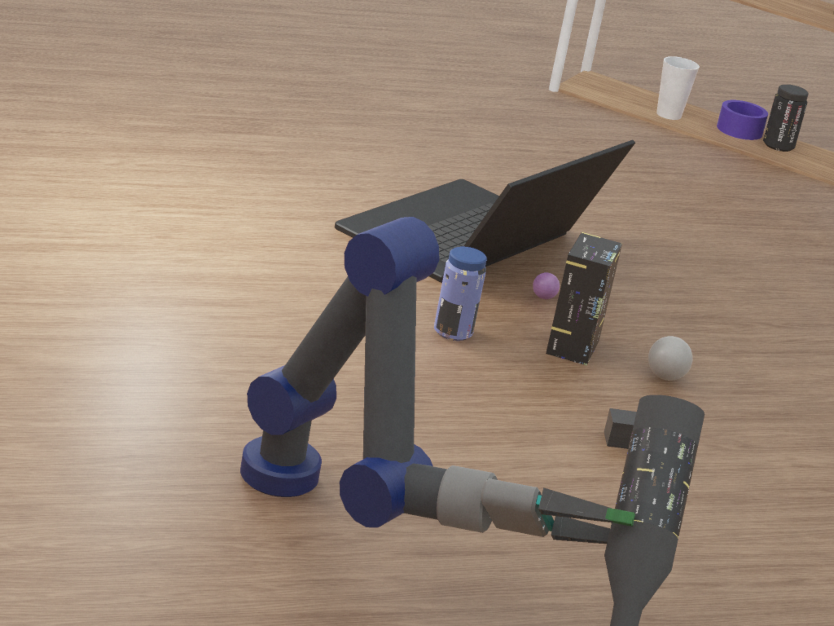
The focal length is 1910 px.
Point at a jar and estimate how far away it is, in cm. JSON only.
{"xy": [460, 293], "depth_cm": 283.9}
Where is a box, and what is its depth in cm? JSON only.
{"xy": [583, 298], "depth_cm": 283.8}
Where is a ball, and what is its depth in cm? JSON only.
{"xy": [546, 285], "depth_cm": 303.5}
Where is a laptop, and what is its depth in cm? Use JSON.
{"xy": [511, 217], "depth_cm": 302.4}
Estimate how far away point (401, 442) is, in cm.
219.4
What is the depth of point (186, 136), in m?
3.412
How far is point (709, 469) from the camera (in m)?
2.663
